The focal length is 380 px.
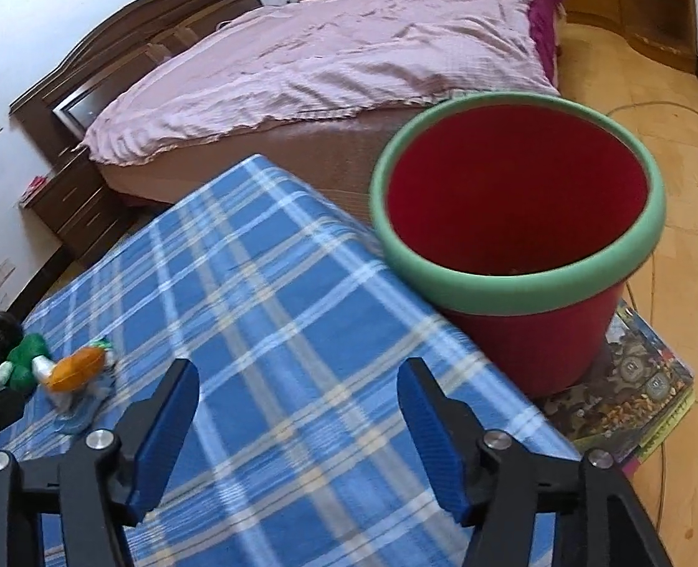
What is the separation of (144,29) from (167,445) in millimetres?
2676

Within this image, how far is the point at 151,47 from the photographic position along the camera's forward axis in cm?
182.8

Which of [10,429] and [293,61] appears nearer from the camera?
[10,429]

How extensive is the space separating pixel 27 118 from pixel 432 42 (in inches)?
82.48

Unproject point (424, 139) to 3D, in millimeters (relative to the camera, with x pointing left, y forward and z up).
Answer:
(-76, 346, 137)

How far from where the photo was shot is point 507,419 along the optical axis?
0.18 metres

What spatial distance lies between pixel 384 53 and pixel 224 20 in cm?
224.1

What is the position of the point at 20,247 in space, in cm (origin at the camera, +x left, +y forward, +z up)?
(182.6, 155.1, 18.3)

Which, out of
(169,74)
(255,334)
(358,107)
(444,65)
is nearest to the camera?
(255,334)

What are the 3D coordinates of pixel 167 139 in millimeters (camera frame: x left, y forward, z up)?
(586, 1092, 474)

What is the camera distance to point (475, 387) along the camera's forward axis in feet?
0.64

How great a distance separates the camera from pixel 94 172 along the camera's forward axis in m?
1.56

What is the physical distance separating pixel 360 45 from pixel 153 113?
0.92 m

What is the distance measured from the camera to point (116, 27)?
1632mm

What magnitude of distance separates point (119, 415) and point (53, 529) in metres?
0.13

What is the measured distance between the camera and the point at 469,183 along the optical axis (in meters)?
0.39

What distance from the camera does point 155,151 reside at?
117.3 centimetres

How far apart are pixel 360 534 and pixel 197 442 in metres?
0.13

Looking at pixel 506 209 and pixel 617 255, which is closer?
pixel 617 255

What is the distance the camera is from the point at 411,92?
2.087 feet

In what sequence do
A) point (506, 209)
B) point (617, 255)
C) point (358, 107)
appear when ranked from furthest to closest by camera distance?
point (358, 107) → point (506, 209) → point (617, 255)

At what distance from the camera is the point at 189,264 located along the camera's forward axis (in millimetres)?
368

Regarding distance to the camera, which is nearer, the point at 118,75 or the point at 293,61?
the point at 293,61
